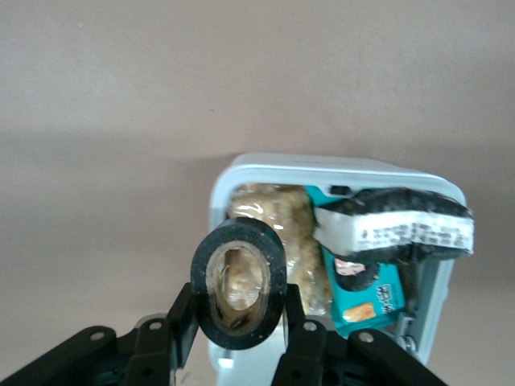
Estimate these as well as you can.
<question>If the robot collected items in top-down order as shown in the photo, which of the wrapper at 402,211 or the black tape roll at 239,283 would be collected later?</question>
<answer>The black tape roll</answer>
<question>If every pixel's x were replaced by width minus x, which side would the wrapper at 402,211 land on, right or left?</question>
<answer>Left</answer>
<question>To get the wrapper at 402,211 more centred, should the arm rotate the camera a bit right?</question>
<answer>Yes</answer>
